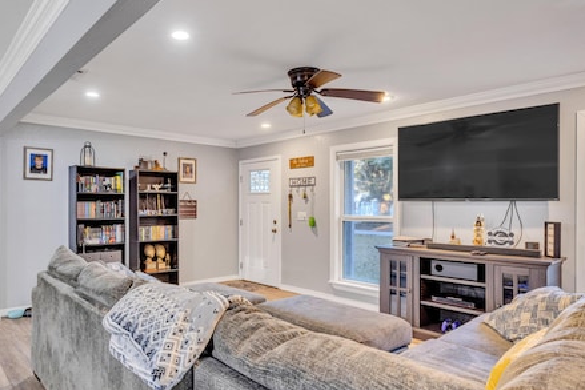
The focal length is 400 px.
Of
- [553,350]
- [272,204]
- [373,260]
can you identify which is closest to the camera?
[553,350]

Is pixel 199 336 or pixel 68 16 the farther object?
pixel 68 16

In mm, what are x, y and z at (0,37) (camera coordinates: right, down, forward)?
(-1880, -1012, 2405)

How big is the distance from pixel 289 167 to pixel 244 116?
1297mm

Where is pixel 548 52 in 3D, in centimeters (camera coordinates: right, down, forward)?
(178, -100, 305)

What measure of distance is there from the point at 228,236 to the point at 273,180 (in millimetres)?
1261

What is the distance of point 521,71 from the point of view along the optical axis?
3444 mm

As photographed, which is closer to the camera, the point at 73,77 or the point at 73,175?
the point at 73,77

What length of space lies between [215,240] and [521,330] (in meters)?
4.62

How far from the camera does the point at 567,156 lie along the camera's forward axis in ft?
11.9

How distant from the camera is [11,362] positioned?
2.91 m

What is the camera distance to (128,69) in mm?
3028

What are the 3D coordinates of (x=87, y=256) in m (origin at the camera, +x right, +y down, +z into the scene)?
(-2.48, 0.74, 4.52)

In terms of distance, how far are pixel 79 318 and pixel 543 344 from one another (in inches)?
76.8

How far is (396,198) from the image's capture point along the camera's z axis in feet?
15.2

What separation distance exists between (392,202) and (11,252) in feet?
14.6

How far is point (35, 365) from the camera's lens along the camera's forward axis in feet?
8.52

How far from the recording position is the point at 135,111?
172 inches

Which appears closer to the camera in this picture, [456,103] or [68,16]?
[68,16]

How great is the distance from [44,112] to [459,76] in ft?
14.1

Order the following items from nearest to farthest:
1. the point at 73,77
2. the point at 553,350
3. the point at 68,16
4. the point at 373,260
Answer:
the point at 553,350 → the point at 68,16 → the point at 73,77 → the point at 373,260

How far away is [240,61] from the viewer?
2936 mm

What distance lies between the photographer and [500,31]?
2643mm
